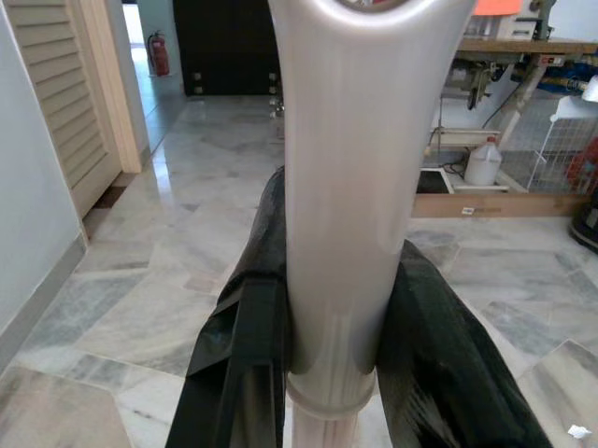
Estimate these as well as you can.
Give me the range from the camera to the handle seen at column 350, row 187. No need to be exact. -> 6 centimeters.
Give me the difference in range between pixel column 89, row 255 and pixel column 79, row 385, the first being farther. No need to be exact. -> That's about 45 centimeters.
Depth estimate for pixel column 52, row 320, please. No need to be exact. -> Depth: 112 centimeters.
For pixel column 37, row 399 and pixel column 267, row 287, which is farther from the camera? -> I think pixel column 37, row 399.
For pixel column 113, row 406 and pixel column 333, row 297, whose distance to the camera is larger? -> Pixel column 113, row 406 sits farther back.
Estimate the true distance between pixel column 79, row 385 and the handle seen at column 350, row 187. No need to be exact. -> 113 centimeters
Say how far pixel column 333, row 297 is from pixel column 113, row 406. No need to be exact. -> I'd say 104 centimeters.
